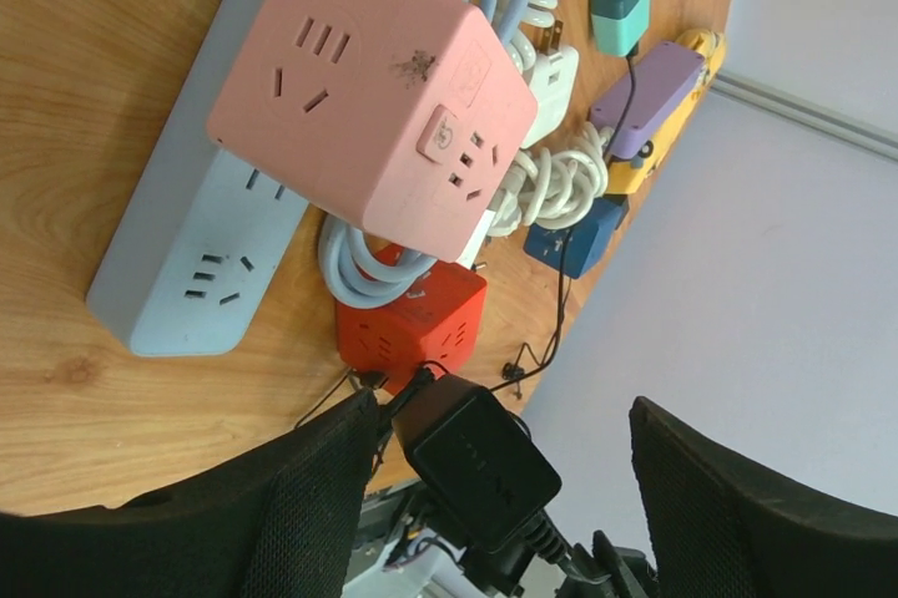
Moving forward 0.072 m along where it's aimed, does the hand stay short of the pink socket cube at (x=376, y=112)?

Nope.

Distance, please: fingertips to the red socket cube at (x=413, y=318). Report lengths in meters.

0.124 m.

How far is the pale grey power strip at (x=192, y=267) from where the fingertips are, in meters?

0.099 m.

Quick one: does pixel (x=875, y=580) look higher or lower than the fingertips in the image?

Lower.

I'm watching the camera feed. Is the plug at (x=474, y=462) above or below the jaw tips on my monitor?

Below.

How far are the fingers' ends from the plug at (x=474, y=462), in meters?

0.025 m.

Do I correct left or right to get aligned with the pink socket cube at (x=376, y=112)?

Left.

